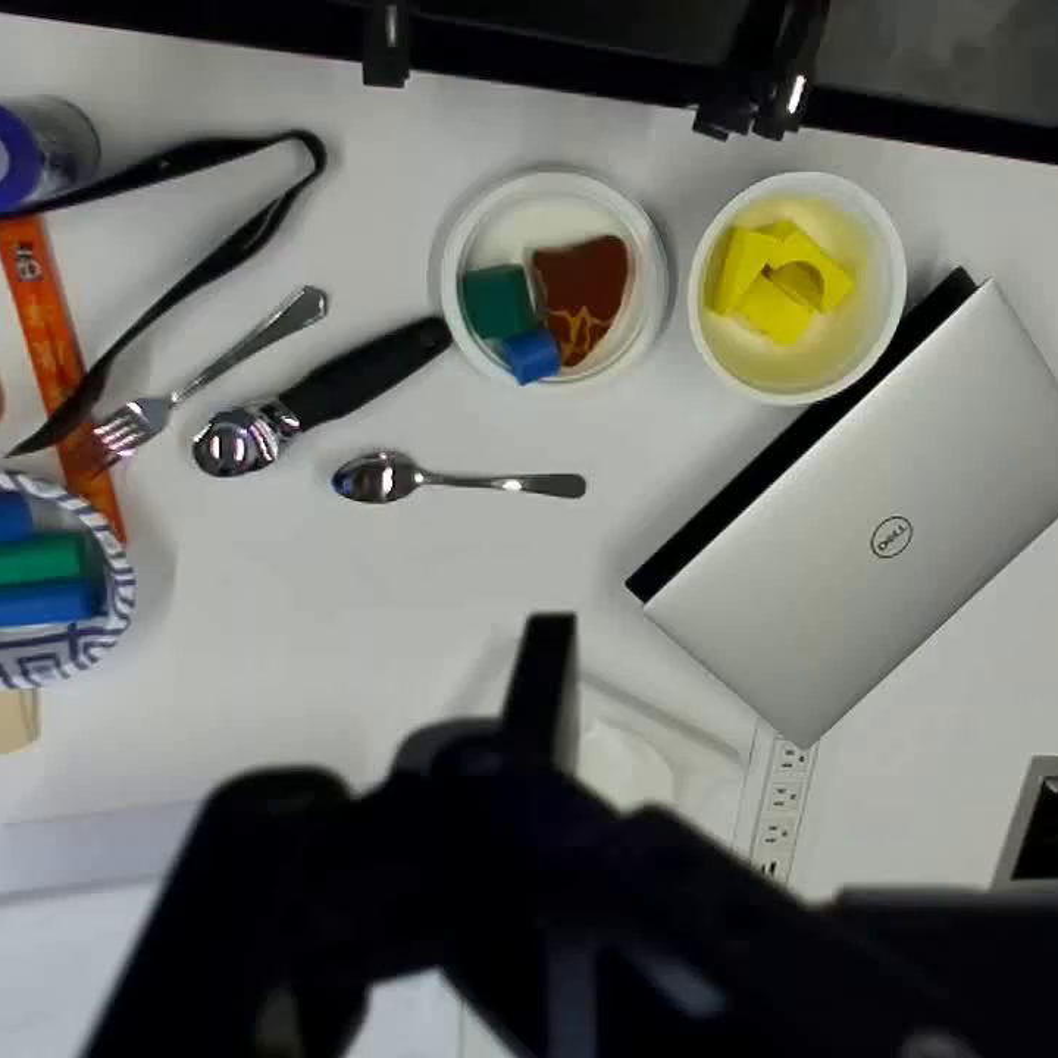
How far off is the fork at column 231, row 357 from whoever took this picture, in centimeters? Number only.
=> 68.9
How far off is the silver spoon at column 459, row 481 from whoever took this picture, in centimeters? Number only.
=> 77.2
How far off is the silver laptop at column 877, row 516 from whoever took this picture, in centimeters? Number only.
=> 81.2
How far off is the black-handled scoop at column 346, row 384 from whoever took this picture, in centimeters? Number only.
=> 69.7
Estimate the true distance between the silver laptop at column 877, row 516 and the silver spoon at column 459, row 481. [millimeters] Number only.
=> 311
